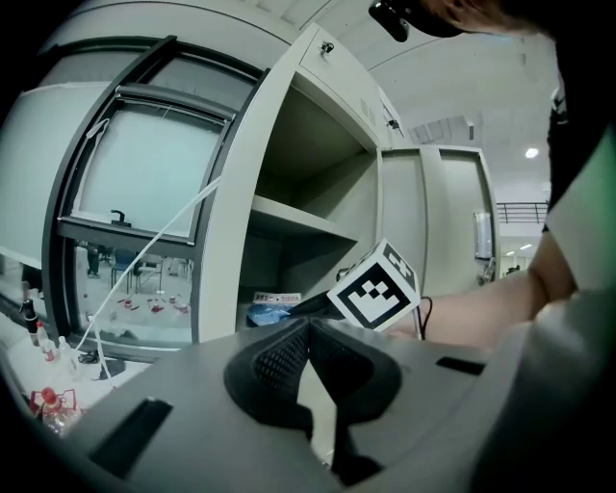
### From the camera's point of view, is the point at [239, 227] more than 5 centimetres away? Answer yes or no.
Yes.

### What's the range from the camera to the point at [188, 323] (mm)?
711 millimetres.

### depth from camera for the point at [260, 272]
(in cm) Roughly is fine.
55 centimetres.

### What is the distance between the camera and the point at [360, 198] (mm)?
342 millimetres.

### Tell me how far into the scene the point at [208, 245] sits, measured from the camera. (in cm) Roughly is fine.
10 centimetres.

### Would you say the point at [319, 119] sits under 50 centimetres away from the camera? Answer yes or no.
Yes.

